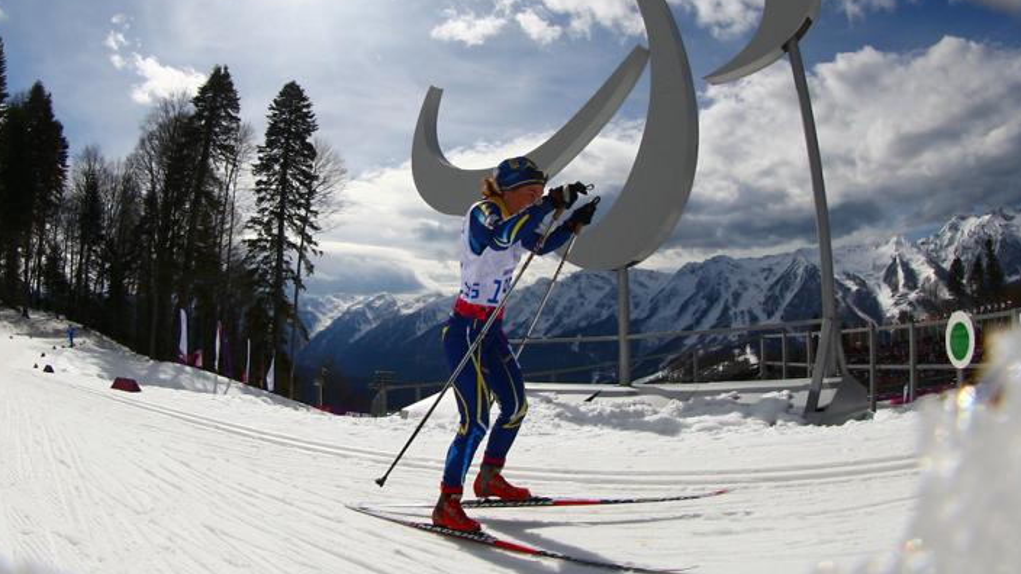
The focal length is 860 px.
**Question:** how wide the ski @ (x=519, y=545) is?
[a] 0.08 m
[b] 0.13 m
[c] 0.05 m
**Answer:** c

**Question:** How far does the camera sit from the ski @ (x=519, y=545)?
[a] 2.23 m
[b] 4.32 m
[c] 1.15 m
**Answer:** b

